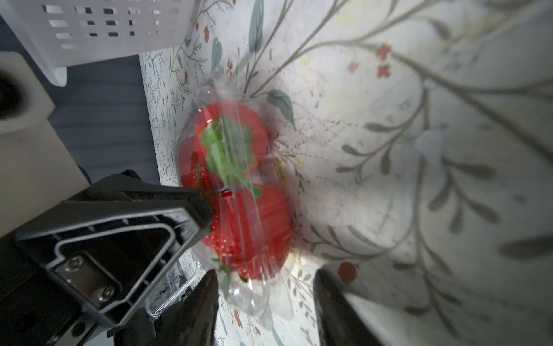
What is the projected distance from the fingertips to the white perforated basket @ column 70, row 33 along the approach direction?
A: 32 centimetres B: 16 centimetres C: 9 centimetres
C
Could you tell me how far to the left or right the white perforated basket is from the fingers?
A: 13 centimetres right B: 13 centimetres left
B
in gripper frame, up/down to the white perforated basket?
A: 11 centimetres up B: 11 centimetres down
A
